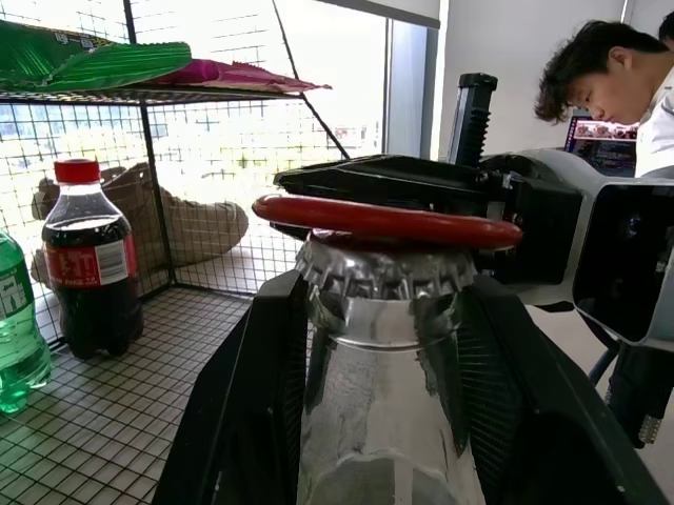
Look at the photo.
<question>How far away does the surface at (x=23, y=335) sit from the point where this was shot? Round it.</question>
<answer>27 centimetres</answer>
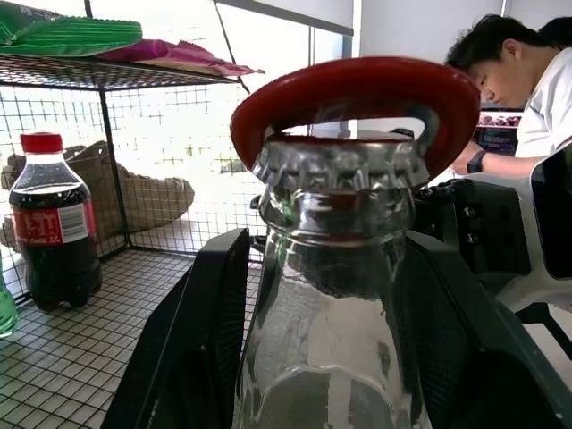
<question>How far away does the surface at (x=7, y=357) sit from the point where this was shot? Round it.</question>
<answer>26 centimetres</answer>
